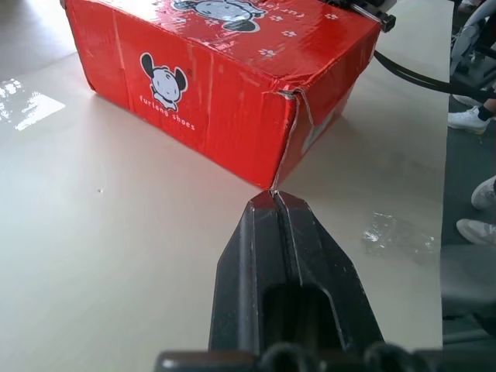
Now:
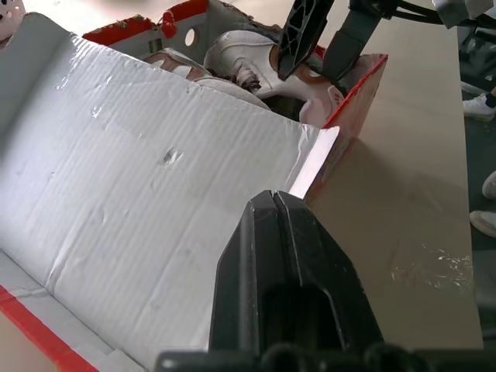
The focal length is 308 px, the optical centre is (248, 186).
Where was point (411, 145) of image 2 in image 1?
[393, 127]
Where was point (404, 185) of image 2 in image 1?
[382, 164]
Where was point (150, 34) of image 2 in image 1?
out of view
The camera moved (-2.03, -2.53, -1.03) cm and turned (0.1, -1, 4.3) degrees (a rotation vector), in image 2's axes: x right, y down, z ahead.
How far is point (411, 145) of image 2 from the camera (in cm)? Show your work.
Same point in image 1: (393, 127)
Lens distortion: small
With the camera's turn undone = (393, 127) rotated by (-0.1, 1, -4.3) degrees = (395, 116)
Shift in y = 116 − 145 = -29 px
Pixels from centre = 116 − 186 = -70 px
Depth = (focal length × move down − pixels from centre × move ahead) ÷ shift = (308 × (-2.53) − (-70) × (-1.03)) ÷ (-29) = (-779.24 − 72.1) ÷ (-29) = -851.34 ÷ (-29) = 29.4 cm
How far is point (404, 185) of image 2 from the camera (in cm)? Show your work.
Same point in image 1: (382, 164)
Lens distortion: small
With the camera's turn undone = (382, 164) rotated by (-0.1, 1, -4.3) degrees = (386, 154)
Shift in y = 154 − 185 = -31 px
Pixels from centre = 154 − 186 = -32 px
Depth = (focal length × move down − pixels from centre × move ahead) ÷ shift = (308 × (-2.53) − (-32) × (-1.03)) ÷ (-31) = (-779.24 − 32.96) ÷ (-31) = -812.2 ÷ (-31) = 26.2 cm
